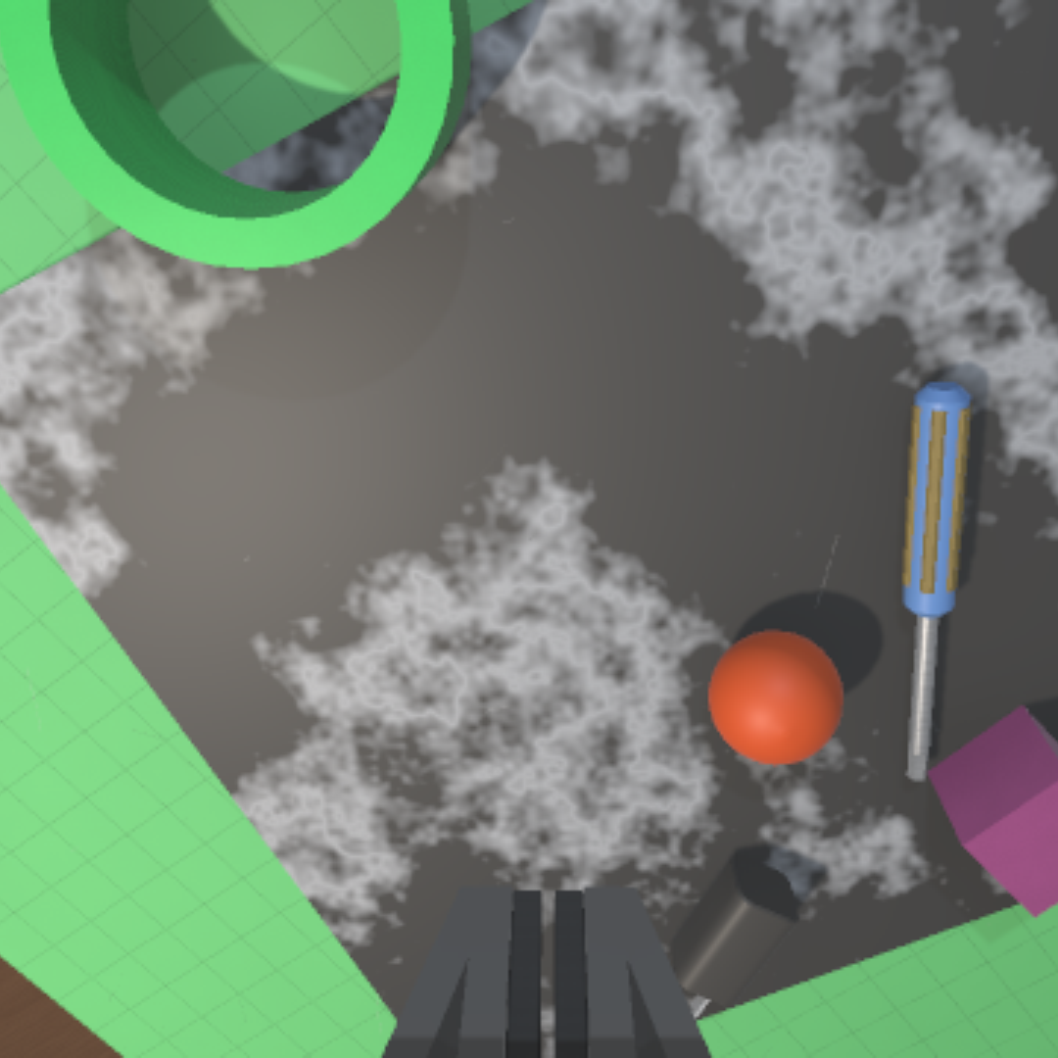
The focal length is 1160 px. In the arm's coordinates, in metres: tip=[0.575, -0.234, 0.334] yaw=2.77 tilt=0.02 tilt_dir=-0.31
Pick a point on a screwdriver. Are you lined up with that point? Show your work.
Screwdriver: at (933, 539)
Spot straight below the gripper: (567, 311)
Error right in the picture ≈ 0.106 m
Error up in the picture ≈ -0.060 m
Picture right, in the arm's axes = (cos(yaw), sin(yaw)) = (cos(2.77), sin(2.77)) = (-0.932, 0.363)
Picture up, in the arm's axes = (-sin(yaw), cos(yaw)) = (-0.363, -0.932)
Move = error right × picture right + error up × picture up = 0.106 × (-0.932, 0.363) + (-0.060) × (-0.363, -0.932) = (-0.077, 0.094) m
Goal = tip + move = (0.575, -0.234) + (-0.077, 0.094) = (0.498, -0.140) m
Distance to move = √((-0.077)² + 0.094²) = 0.122 m
Lined up (within 0.02 m)? 0.122 ≥ 0.02, so no
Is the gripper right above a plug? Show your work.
Plug: at (733, 933)
Spot straight below the gripper: (567, 311)
Error right in the picture ≈ 0.057 m
Error up in the picture ≈ -0.197 m
Picture right, in the arm's axes = (cos(yaw), sin(yaw)) = (cos(2.77), sin(2.77)) = (-0.932, 0.363)
Picture up, in the arm's axes = (-sin(yaw), cos(yaw)) = (-0.363, -0.932)
Move = error right × picture right + error up × picture up = 0.057 × (-0.932, 0.363) + (-0.197) × (-0.363, -0.932) = (0.018, 0.204) m
Goal = tip + move = (0.575, -0.234) + (0.018, 0.204) = (0.593, -0.030) m
Distance to move = √(0.018² + 0.204²) = 0.205 m
Lined up (within 0.02 m)? 0.205 ≥ 0.02, so no
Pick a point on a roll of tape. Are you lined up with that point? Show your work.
Roll of tape: at (177, 189)
Spot straight below the gripper: (567, 311)
Error right in the picture ≈ -0.093 m
Error up in the picture ≈ 0.036 m
Picture right, in the arm's axes = (cos(yaw), sin(yaw)) = (cos(2.77), sin(2.77)) = (-0.932, 0.363)
Picture up, in the arm's axes = (-sin(yaw), cos(yaw)) = (-0.363, -0.932)
Move = error right × picture right + error up × picture up = -0.093 × (-0.932, 0.363) + 0.036 × (-0.363, -0.932) = (0.074, -0.067) m
Goal = tip + move = (0.575, -0.234) + (0.074, -0.067) = (0.649, -0.301) m
Distance to move = √(0.074² + (-0.067)²) = 0.100 m
Lined up (within 0.02 m)? 0.100 ≥ 0.02, so no
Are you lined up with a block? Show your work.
Block: at (1030, 812)
Spot straight below the gripper: (567, 311)
Error right in the picture ≈ 0.140 m
Error up in the picture ≈ -0.138 m
Picture right, in the arm's axes = (cos(yaw), sin(yaw)) = (cos(2.77), sin(2.77)) = (-0.932, 0.363)
Picture up, in the arm's axes = (-sin(yaw), cos(yaw)) = (-0.363, -0.932)
Move = error right × picture right + error up × picture up = 0.140 × (-0.932, 0.363) + (-0.138) × (-0.363, -0.932) = (-0.080, 0.179) m
Goal = tip + move = (0.575, -0.234) + (-0.080, 0.179) = (0.495, -0.055) m
Distance to move = √((-0.080)² + 0.179²) = 0.196 m
Lined up (within 0.02 m)? 0.196 ≥ 0.02, so no
